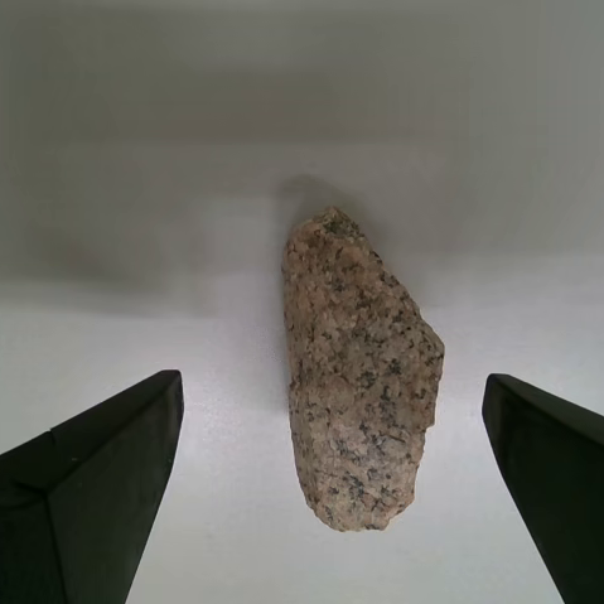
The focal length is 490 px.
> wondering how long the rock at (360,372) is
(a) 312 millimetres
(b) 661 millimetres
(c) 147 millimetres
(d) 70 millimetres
d
